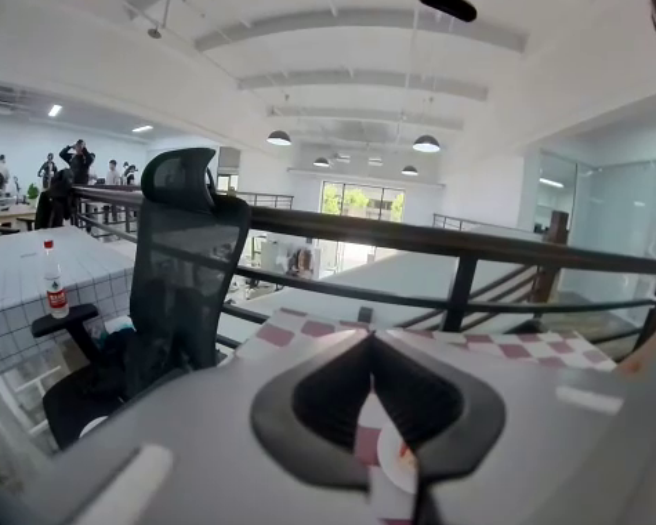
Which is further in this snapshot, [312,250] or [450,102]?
[312,250]

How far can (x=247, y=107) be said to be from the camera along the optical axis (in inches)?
160.62

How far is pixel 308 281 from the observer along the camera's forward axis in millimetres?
699

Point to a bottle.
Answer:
(51, 277)

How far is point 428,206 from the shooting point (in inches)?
186.97

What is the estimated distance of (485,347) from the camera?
1.469 feet

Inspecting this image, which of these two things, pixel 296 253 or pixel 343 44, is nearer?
pixel 343 44

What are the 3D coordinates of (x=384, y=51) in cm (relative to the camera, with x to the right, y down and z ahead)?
(79.6, -344.4, 228.9)

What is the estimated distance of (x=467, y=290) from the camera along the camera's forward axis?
0.55m

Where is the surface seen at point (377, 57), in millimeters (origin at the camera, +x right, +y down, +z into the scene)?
(719, -3506, 2472)

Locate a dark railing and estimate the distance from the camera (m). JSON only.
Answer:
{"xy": [471, 254], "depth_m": 0.506}

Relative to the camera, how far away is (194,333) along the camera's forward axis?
0.53 m

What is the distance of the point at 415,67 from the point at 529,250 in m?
4.03

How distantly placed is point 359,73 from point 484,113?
2.70 meters

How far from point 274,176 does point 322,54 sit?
334.7 cm

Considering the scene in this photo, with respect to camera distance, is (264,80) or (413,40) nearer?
(413,40)

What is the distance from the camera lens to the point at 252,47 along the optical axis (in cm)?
249.6

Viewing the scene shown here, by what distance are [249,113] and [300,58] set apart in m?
1.97

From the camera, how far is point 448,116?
3.57 metres
